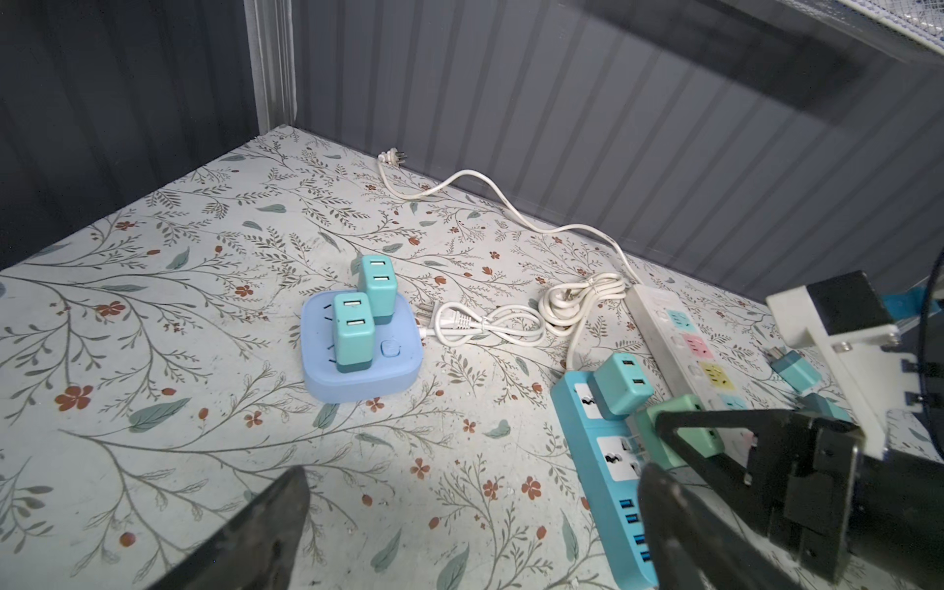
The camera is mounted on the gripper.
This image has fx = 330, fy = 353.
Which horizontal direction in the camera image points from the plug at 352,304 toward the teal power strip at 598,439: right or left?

Right

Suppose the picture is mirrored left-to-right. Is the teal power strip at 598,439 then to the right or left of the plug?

Left

